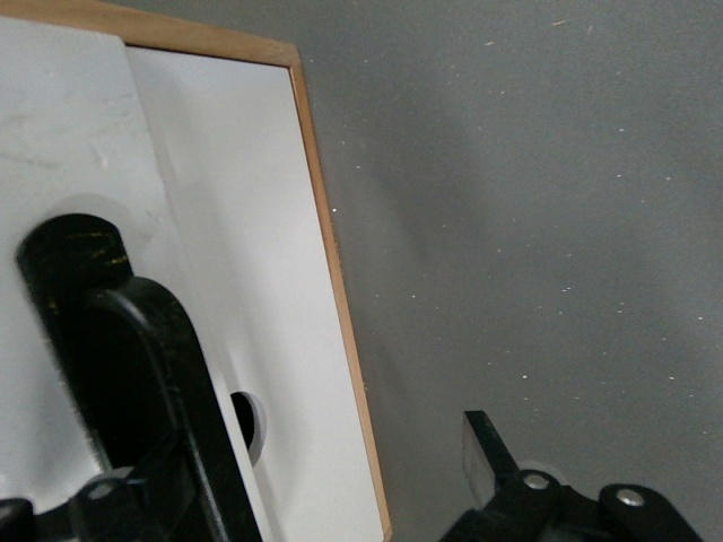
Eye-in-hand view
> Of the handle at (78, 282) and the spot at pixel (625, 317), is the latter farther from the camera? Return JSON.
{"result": true}
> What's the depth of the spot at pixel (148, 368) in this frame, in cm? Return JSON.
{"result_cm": 14.0}
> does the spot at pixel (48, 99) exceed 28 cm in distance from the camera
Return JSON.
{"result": false}
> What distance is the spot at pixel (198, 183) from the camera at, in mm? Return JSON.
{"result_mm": 182}
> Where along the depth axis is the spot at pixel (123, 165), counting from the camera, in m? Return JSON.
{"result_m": 0.153}
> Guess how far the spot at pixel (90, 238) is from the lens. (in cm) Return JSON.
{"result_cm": 14.1}
